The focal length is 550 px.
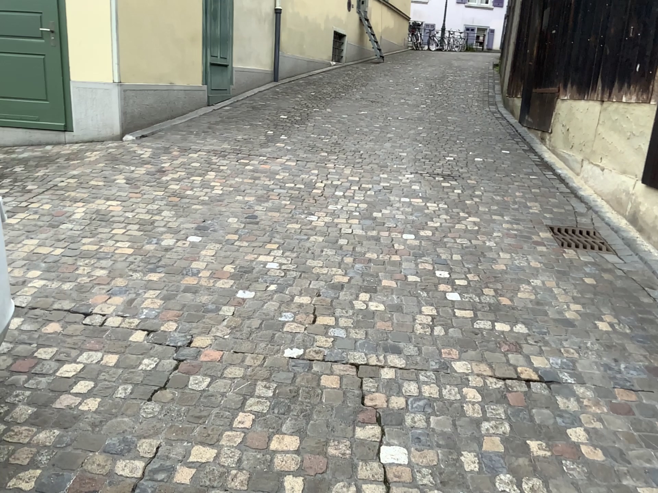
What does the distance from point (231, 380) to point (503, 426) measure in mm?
1141

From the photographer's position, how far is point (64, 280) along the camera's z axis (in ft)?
10.2

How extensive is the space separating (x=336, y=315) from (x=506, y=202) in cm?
265

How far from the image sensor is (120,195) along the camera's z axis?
4535mm

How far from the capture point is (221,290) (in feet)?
10.3

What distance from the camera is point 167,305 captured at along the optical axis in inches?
115

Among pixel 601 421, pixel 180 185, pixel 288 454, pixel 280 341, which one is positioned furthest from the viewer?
pixel 180 185

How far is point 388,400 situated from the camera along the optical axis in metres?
2.29

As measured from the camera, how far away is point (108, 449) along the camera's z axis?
1.94 metres

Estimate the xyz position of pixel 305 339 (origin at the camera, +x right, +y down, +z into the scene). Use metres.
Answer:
(-0.09, 0.46, 2.70)

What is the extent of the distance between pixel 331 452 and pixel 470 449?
521 millimetres

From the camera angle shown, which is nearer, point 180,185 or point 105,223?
point 105,223

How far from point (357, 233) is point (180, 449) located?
2.37m

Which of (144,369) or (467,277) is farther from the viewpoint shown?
(467,277)

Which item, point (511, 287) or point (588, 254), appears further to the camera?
point (588, 254)

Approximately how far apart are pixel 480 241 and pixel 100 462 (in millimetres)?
3003

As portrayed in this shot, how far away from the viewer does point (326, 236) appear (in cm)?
398

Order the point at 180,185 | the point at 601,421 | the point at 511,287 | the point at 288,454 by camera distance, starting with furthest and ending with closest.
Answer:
1. the point at 180,185
2. the point at 511,287
3. the point at 601,421
4. the point at 288,454

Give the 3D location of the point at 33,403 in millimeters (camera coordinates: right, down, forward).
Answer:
(-1131, 610, 2129)

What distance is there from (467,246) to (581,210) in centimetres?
164

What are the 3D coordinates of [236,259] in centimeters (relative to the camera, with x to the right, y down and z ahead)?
(-57, 8, 354)

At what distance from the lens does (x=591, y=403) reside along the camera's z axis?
2342 mm

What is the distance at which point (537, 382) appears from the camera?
2453mm
